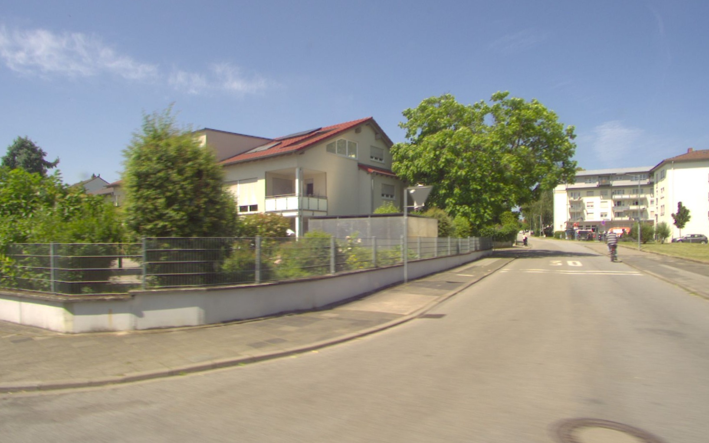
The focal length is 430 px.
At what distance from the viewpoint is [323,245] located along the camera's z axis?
1184cm

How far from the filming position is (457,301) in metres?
10.8

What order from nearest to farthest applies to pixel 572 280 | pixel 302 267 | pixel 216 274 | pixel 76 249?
pixel 76 249 < pixel 216 274 < pixel 302 267 < pixel 572 280

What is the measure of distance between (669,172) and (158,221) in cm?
8230

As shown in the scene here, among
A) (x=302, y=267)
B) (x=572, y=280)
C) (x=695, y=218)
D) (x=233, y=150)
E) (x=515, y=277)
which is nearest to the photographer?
(x=302, y=267)

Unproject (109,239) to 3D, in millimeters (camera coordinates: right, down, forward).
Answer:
(-4377, 312, 7514)

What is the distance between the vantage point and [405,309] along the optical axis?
9.46m

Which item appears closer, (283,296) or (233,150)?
(283,296)

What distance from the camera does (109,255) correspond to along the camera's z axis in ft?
24.6

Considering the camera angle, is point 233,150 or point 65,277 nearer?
point 65,277

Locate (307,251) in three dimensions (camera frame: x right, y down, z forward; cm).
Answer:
(-123, 75, 1112)

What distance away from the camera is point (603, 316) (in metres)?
8.15

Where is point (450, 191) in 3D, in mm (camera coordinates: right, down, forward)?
(6732, -1991, 30275)

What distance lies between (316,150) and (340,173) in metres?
2.69

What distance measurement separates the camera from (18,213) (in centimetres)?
861

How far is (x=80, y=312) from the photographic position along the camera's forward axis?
6.78 meters

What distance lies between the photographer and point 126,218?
712 cm

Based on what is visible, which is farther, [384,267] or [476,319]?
[384,267]

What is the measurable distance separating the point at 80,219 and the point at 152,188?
1809 mm

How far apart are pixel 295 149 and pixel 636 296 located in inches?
772

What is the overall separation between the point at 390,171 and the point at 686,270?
68.0 feet

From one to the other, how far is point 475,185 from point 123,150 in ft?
81.2

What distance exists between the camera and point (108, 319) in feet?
22.4
